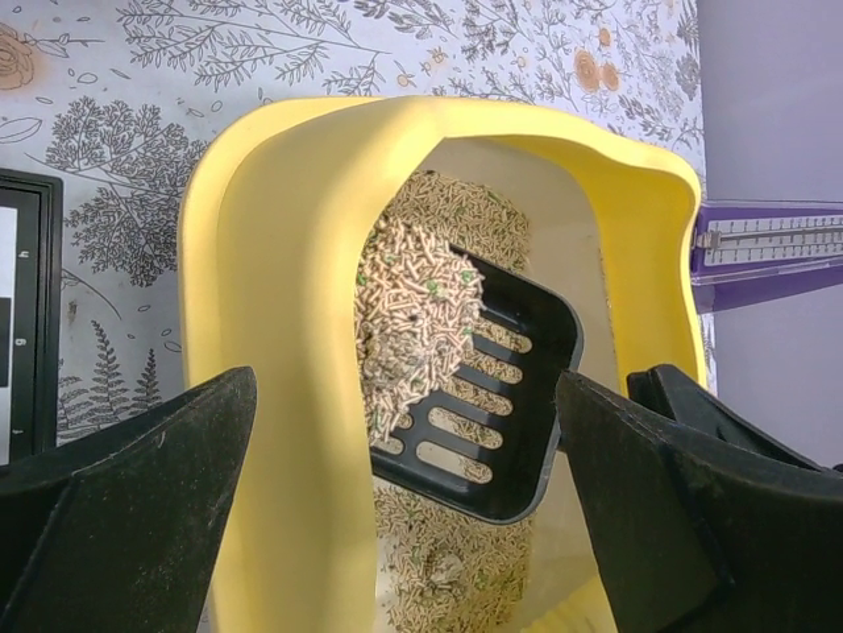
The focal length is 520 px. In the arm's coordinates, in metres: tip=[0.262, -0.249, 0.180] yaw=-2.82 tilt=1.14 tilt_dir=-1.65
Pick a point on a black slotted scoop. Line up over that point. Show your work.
Black slotted scoop: pixel (524, 309)
Going straight down, the gripper lands at: (219, 381)
Gap right in the image ~ 0.095 m
Gap up in the image ~ 0.034 m
Image right, in the arm's axes = (cos(yaw), sin(yaw)) = (cos(-2.82), sin(-2.82)) = (-0.949, -0.316)
Image up, in the arm's axes = (-sin(yaw), cos(yaw)) = (0.316, -0.949)
Move = gap right * image right + gap up * image up = 0.095 * (-0.949, -0.316) + 0.034 * (0.316, -0.949) = (-0.079, -0.062) m
New position = tip + move = (0.262, -0.249) + (-0.079, -0.062) = (0.183, -0.311) m
Length of the move = sqrt((-0.079)**2 + (-0.062)**2) = 0.100 m
Lined up to begin with (within 0.02 m)? 0.100 >= 0.02, so no
